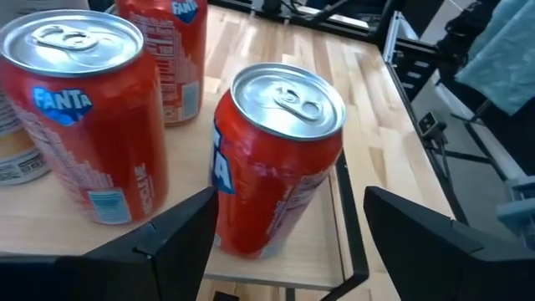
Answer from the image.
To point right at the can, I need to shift 0.7 cm left and 1.4 cm up.
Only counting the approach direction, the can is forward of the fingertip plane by 1.0 cm.
